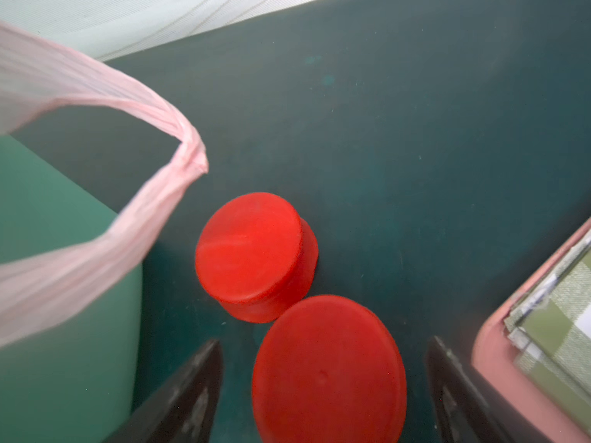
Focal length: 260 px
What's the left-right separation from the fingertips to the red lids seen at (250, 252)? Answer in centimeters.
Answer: left by 4
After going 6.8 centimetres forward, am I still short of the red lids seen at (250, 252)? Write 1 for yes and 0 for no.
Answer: 0
